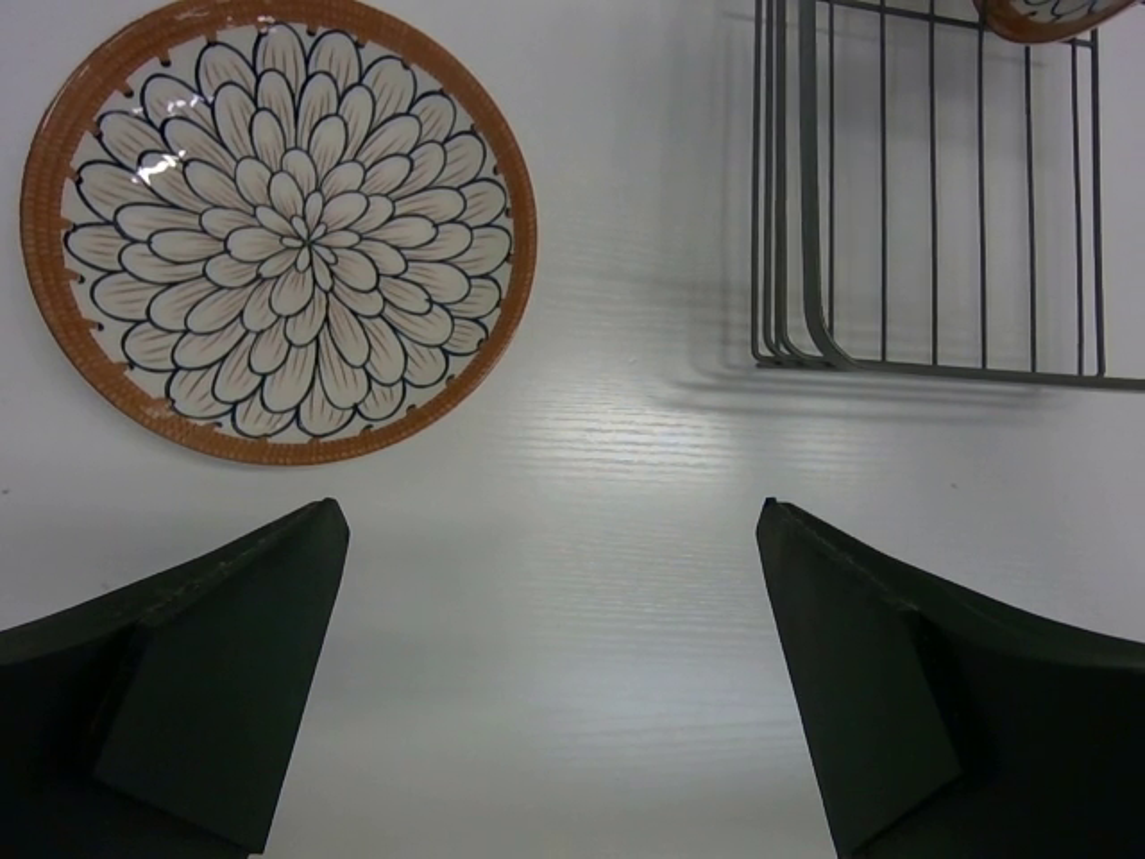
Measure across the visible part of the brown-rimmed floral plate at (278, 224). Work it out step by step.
Physical size ≈ 20.5 cm
Opposite edges: (20, 232), (535, 232)
Apparent size = 535 - 20 = 515 px
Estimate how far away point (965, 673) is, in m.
0.070
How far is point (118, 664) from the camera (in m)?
0.076
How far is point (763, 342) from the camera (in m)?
0.367
